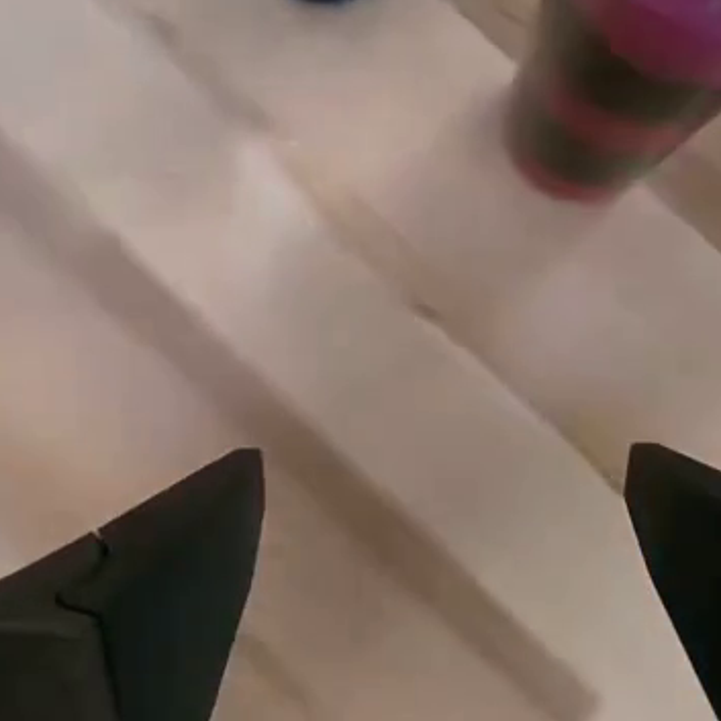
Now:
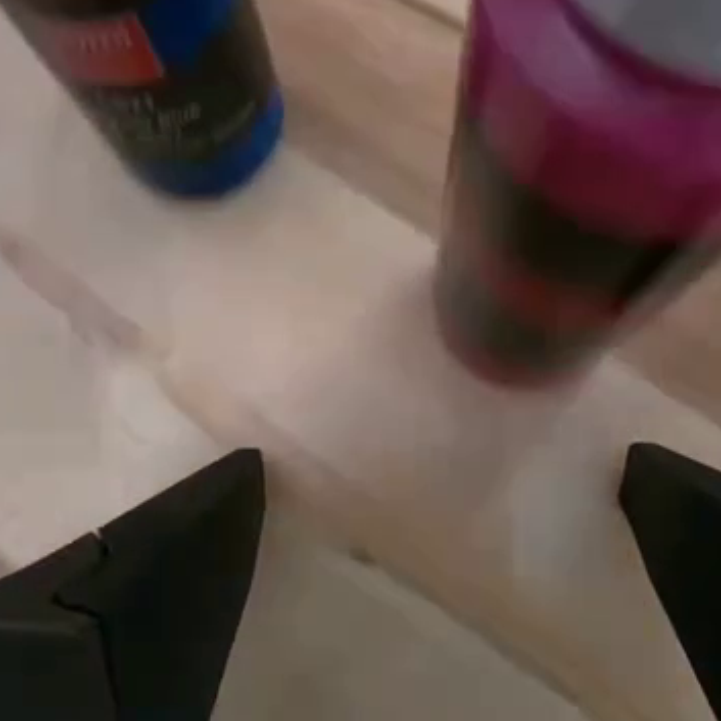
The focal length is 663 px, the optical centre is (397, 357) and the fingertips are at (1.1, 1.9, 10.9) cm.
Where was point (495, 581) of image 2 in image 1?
[523, 348]
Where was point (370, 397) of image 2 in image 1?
[444, 192]
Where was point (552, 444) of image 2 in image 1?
[586, 250]
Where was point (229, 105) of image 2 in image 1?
out of view
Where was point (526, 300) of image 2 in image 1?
[581, 125]
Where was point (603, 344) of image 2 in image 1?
[635, 168]
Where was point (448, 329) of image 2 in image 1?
[515, 144]
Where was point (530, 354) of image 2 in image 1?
[577, 170]
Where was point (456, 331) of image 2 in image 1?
[522, 146]
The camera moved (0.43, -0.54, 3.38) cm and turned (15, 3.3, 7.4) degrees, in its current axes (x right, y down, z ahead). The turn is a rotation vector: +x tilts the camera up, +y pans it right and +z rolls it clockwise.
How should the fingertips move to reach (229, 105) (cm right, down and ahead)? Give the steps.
Same point in image 1: out of view, so can't triangulate
Estimated depth ≈ 10.3 cm
Right of the camera = (x − centre x) × depth / focal length = (229 − 397) × 10.3 / 663 = -2.6 cm
Down from the camera = (y − centre y) × depth / focal length = (105 − 357) × 10.3 / 663 = -3.9 cm
Offset = (right, down, depth) − fingertips = (-2.6, -3.9, 10.3) − (1.1, 1.9, 10.9) = (-3.7, -5.8, -0.6) cm
Between the fingers? no
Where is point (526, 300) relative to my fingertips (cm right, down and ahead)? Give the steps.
Same point in image 1: (581, 125)
Lens distortion: small, but the point shifts too little to triangulate reliably
Estimated depth ≈ 7.7 cm
Right of the camera = (x − centre x) × depth / focal length = (526 − 397) × 7.7 / 663 = 1.5 cm
Down from the camera = (y − centre y) × depth / focal length = (300 − 357) × 7.7 / 663 = -0.7 cm
Offset = (right, down, depth) − fingertips = (1.5, -0.7, 7.7) − (1.1, 1.9, 10.9) = (0.4, -2.6, -3.2) cm
Between the fingers? no
